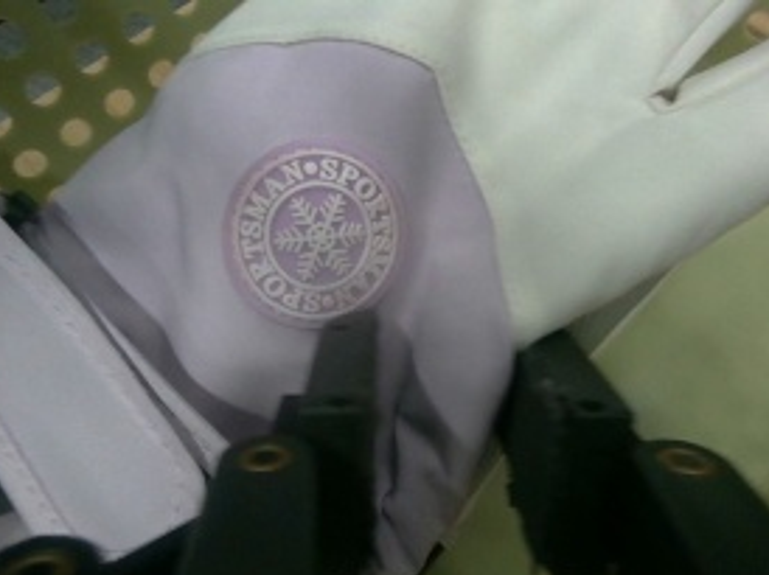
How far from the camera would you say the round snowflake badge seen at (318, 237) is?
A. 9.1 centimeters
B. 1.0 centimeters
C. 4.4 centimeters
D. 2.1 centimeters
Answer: A
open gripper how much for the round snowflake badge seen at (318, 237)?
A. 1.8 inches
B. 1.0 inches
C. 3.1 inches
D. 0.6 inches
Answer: B
